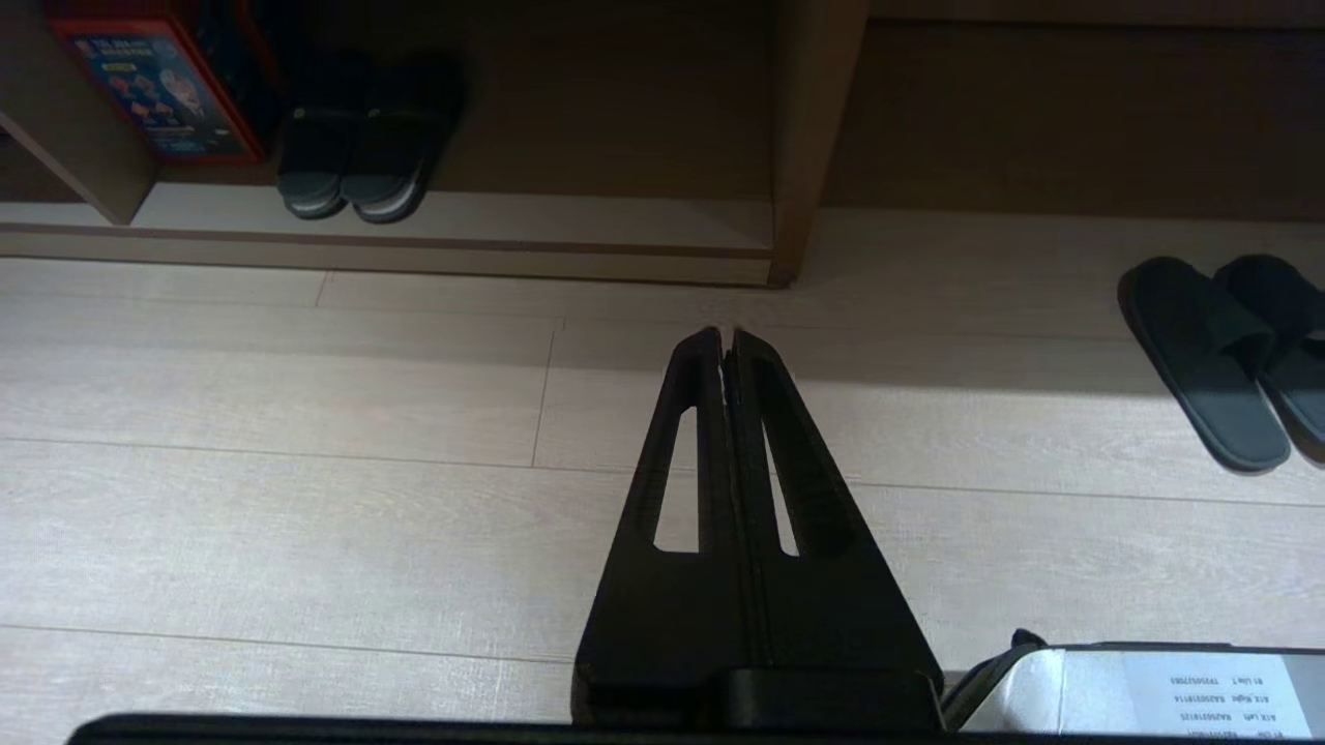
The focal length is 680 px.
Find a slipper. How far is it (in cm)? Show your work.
Position in the image: (1203, 337)
Edges: (1154, 258), (1285, 459)
Apparent size = √((1285 − 1154)² + (459 − 258)²) = 240 px
Real size ≈ 26.5 cm
Distance = focal length × real size / apparent size = 680 × 26.5 / 240 = 75.1 cm
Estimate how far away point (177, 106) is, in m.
0.773
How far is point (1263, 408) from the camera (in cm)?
74.3
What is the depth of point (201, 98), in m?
0.765
